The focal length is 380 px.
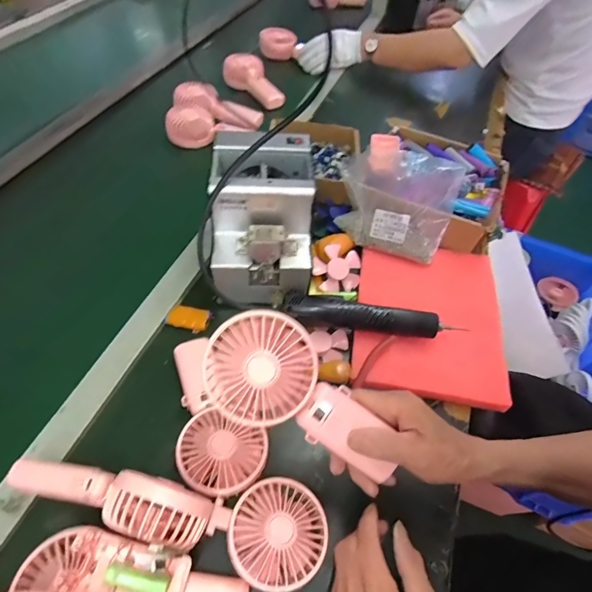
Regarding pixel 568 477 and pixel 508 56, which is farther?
pixel 508 56

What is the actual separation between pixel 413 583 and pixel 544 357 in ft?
2.032

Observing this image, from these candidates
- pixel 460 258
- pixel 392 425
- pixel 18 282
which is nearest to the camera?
pixel 392 425

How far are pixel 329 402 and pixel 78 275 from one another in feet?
2.107

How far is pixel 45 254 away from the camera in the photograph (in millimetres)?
716

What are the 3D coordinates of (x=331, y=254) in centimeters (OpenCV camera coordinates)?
(5.0, -5.6, 54.5)

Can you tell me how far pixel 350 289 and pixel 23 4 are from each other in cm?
120.1

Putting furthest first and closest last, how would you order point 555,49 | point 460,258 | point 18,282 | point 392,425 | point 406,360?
point 555,49 → point 18,282 → point 460,258 → point 406,360 → point 392,425

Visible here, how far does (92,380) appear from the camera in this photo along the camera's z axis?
429mm

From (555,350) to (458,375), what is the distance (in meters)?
0.418

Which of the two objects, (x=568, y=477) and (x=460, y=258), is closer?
(x=568, y=477)

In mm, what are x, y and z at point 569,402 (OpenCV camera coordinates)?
(453, 178, 609)

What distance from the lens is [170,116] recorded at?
0.730 metres

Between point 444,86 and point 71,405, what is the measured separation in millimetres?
978

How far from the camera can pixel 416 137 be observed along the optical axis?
2.267 feet

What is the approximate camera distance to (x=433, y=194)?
60.0cm

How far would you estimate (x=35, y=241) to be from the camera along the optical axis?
709mm

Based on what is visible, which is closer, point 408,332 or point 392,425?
point 392,425

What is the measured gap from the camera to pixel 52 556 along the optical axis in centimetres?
29.4

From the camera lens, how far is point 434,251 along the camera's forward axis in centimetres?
54.9

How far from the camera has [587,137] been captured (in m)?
1.682

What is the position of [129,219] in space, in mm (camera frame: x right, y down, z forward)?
(-325, -145, 753)

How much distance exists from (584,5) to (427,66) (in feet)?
0.960
